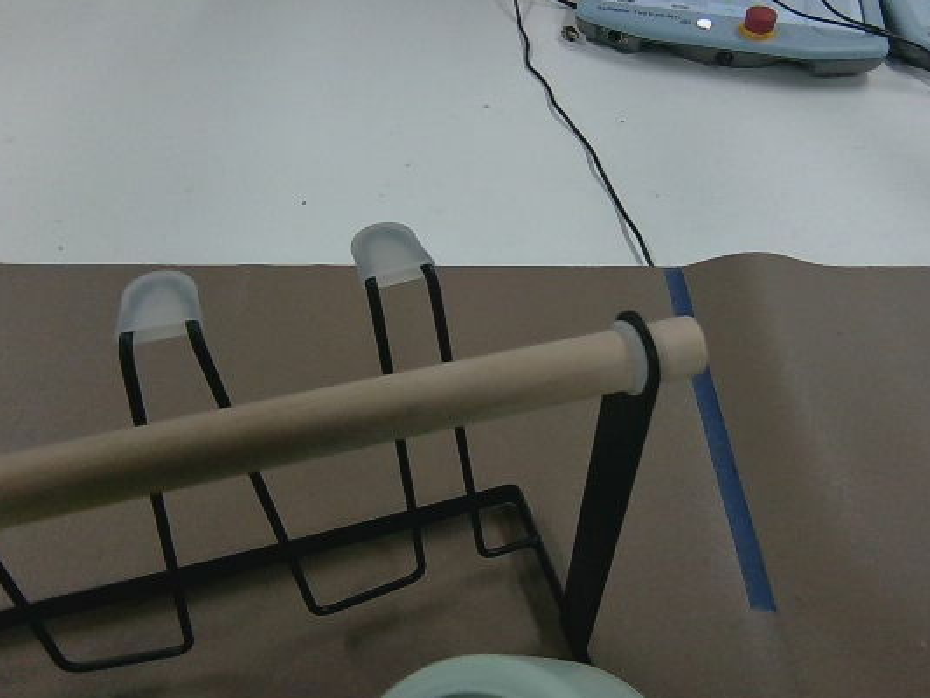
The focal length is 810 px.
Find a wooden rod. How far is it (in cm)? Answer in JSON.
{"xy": [39, 483], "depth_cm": 15.4}
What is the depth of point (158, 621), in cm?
31.0
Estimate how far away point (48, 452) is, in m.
0.156
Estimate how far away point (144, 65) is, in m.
0.767
